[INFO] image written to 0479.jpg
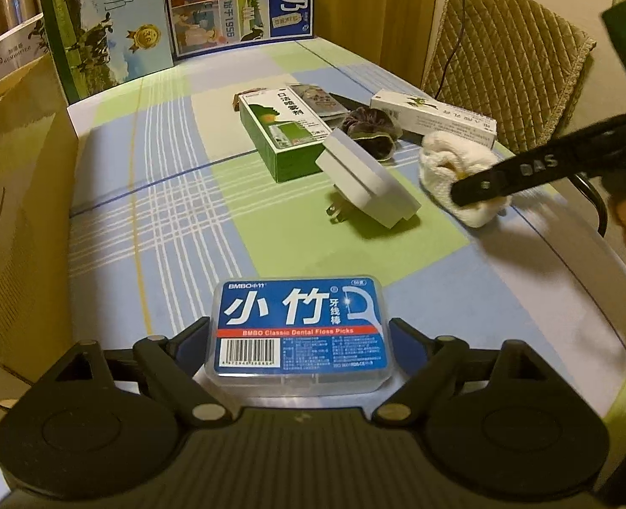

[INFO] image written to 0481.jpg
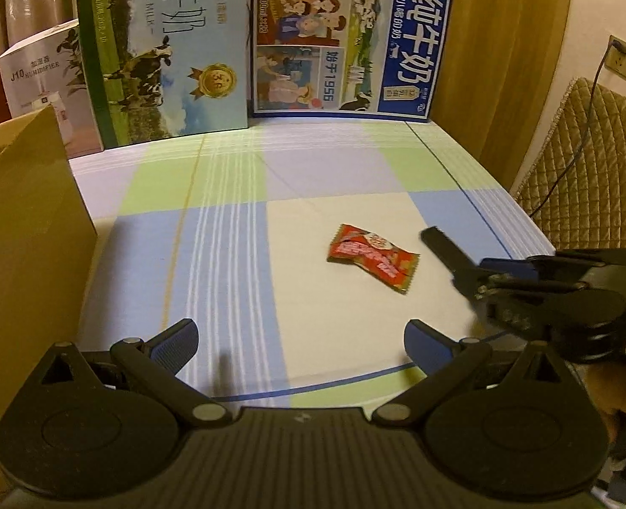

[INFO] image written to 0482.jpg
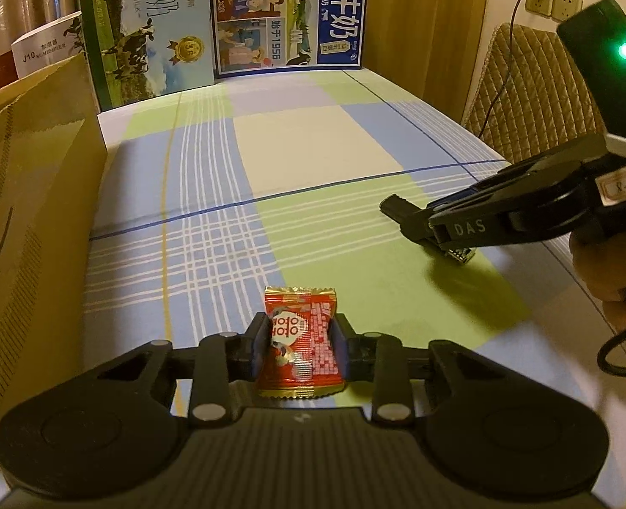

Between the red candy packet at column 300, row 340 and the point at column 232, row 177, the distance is 17.8 cm.
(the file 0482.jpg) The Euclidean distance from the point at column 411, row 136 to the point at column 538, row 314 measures 25.0 cm.
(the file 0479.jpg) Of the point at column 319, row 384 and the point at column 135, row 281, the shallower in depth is the point at column 319, row 384.
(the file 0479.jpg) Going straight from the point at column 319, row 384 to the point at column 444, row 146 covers 18.5 cm.
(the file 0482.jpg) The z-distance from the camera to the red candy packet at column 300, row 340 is 14.7 cm.
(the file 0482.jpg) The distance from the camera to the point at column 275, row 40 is 46.1 cm.
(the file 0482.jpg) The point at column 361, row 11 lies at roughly 45.2 cm from the camera.
